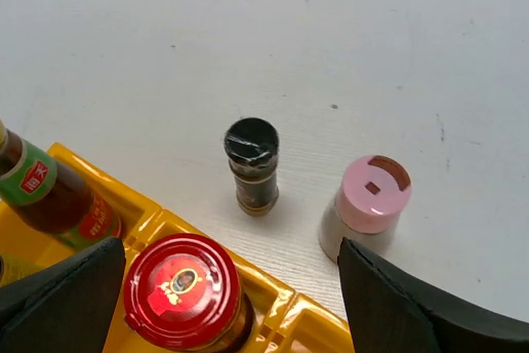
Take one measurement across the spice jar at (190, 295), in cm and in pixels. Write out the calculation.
Physical size: about 6.3 cm
Edges: (177, 350), (204, 237)
Size in pixels = sqrt((204 - 177)^2 + (350 - 237)^2) = 116 px
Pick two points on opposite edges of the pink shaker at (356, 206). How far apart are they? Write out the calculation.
Physical size: about 4.8 cm
Edges: (335, 196), (395, 226)
Size in pixels = sqrt((395 - 335)^2 + (226 - 196)^2) = 67 px
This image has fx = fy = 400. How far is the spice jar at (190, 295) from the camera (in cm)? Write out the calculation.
Depth = focal length * physical size / size in pixels = 400 * 6.3 / 116 = 21.7 cm
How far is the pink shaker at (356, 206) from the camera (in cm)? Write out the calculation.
Depth = focal length * physical size / size in pixels = 400 * 4.8 / 67 = 28.7 cm
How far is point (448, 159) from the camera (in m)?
0.393
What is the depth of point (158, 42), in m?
0.487
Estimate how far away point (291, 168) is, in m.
0.403
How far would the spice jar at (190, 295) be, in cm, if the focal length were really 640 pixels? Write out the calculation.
Depth = focal length * physical size / size in pixels = 640 * 6.3 / 116 = 34.8 cm
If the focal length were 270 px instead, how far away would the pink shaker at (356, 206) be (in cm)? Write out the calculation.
Depth = focal length * physical size / size in pixels = 270 * 4.8 / 67 = 19.3 cm
